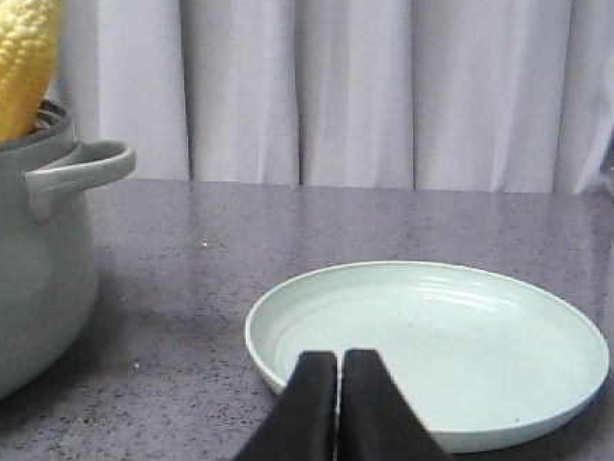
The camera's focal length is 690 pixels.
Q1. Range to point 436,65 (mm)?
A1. 741 millimetres

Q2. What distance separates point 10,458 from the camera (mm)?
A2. 327 millimetres

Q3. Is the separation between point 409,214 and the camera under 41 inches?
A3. yes

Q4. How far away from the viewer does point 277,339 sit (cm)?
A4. 40.4 centimetres

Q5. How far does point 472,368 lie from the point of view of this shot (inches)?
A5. 15.2 inches

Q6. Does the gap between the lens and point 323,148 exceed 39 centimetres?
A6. yes

